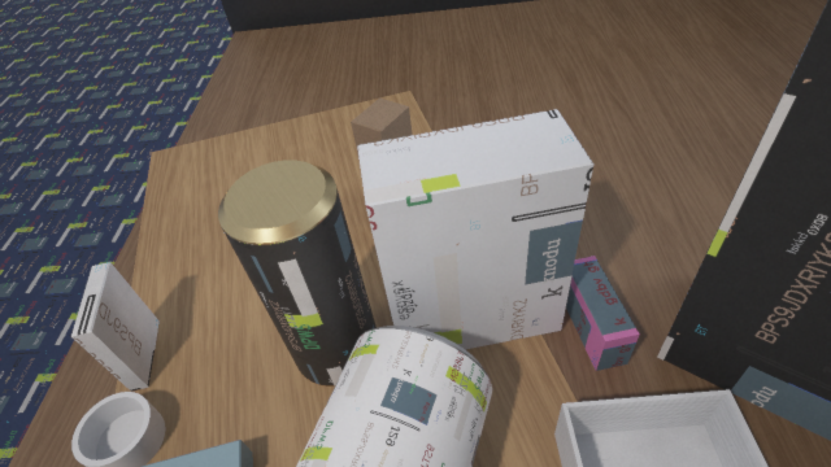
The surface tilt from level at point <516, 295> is 90 deg.
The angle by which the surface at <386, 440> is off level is 8 deg.
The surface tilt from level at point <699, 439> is 0 deg.
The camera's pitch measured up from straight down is 44 deg.
